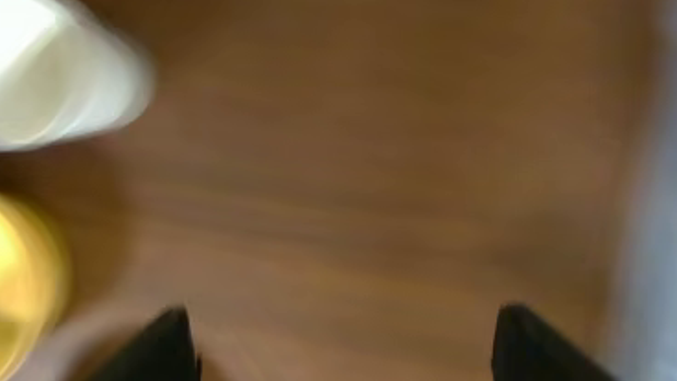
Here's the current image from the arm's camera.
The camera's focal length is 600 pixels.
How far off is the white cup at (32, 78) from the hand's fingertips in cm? 30.8 cm
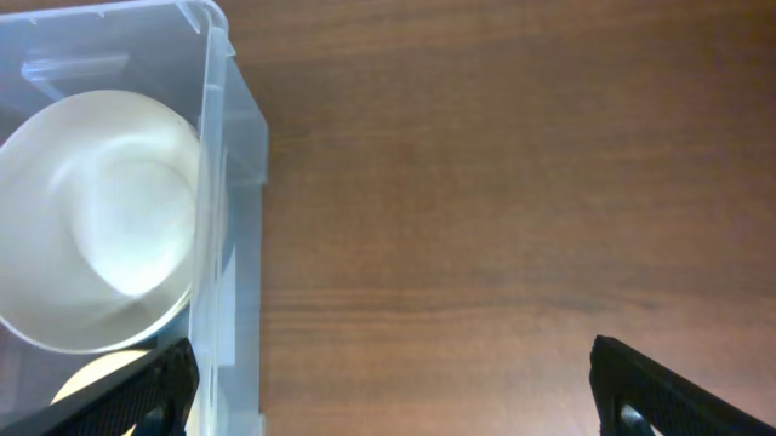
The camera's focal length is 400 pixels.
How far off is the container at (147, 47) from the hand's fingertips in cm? 32.5 cm
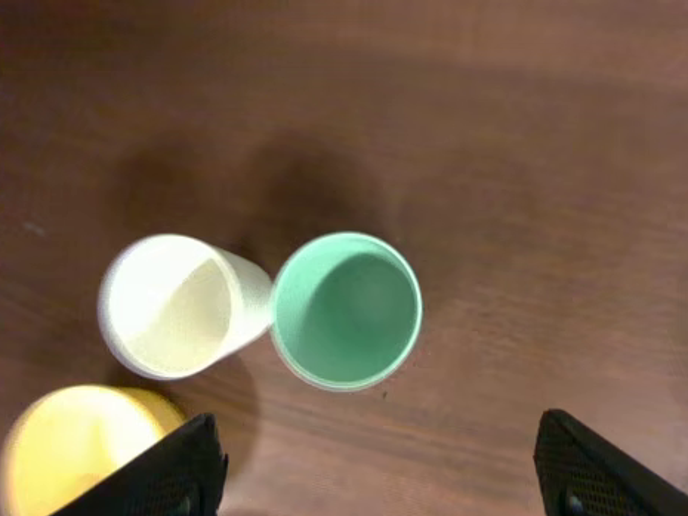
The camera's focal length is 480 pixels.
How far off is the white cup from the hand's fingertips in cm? 24.9 cm
